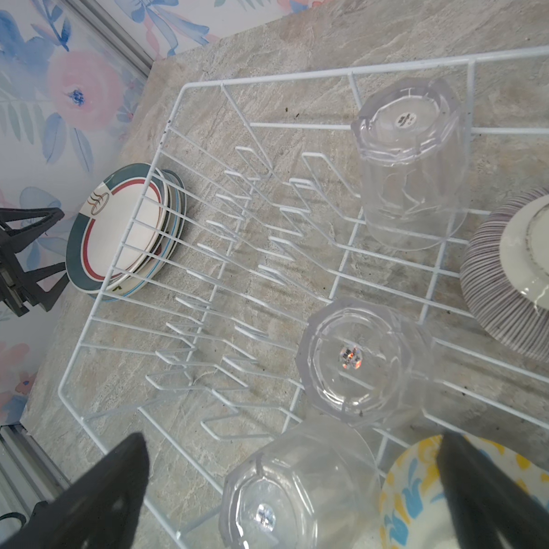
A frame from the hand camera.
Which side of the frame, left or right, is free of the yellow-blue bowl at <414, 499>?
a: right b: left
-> b
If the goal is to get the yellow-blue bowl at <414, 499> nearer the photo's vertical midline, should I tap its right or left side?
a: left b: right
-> b
